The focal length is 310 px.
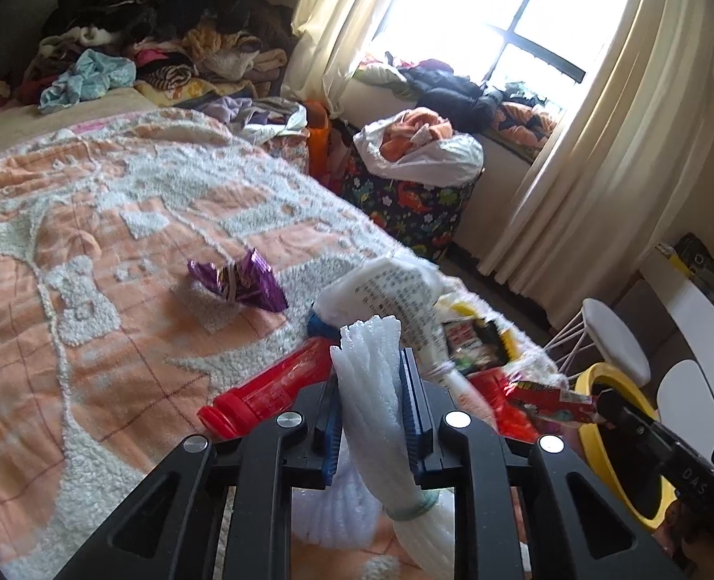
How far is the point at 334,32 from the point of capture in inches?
44.53

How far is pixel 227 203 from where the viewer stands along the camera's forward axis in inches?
12.04

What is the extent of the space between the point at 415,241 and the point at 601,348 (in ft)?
2.499

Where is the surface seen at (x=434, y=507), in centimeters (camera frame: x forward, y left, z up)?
(8.2, -2.5, -7.3)

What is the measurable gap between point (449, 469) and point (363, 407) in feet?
0.121

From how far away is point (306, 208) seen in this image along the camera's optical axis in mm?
343

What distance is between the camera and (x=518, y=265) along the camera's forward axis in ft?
4.044

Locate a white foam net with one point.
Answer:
(370, 410)

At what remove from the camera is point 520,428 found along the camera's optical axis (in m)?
0.167

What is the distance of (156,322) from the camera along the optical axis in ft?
0.567

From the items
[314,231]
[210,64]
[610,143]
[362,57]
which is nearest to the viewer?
[314,231]

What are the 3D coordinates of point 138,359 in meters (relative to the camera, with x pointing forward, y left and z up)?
(0.147, 0.131, -0.041)

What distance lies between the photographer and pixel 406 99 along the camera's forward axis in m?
1.312

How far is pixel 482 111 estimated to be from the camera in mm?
1104

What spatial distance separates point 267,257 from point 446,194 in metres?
0.907

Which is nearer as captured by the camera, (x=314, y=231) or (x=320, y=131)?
(x=314, y=231)

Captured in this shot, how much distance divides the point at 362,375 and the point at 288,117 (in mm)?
1341

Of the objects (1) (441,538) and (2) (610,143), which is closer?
(1) (441,538)

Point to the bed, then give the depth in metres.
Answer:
[119, 222], 0.222 metres
